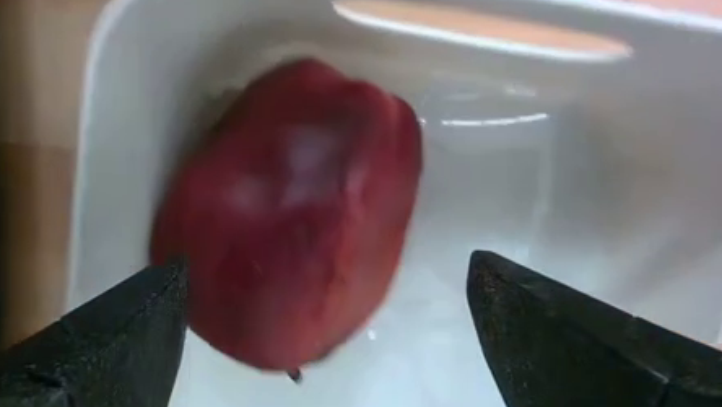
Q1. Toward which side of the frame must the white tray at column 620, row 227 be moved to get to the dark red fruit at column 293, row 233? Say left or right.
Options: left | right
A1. left

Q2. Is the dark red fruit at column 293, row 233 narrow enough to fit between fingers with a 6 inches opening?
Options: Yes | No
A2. Yes

